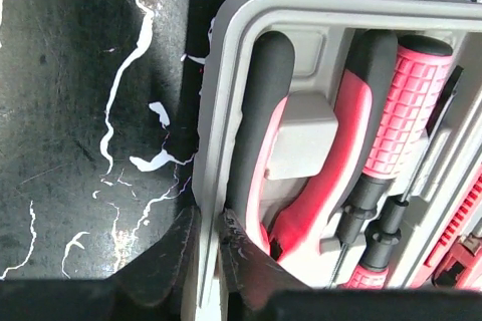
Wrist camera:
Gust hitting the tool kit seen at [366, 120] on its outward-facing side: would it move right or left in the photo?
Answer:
left
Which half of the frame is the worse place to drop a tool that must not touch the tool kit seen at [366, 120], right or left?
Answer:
right
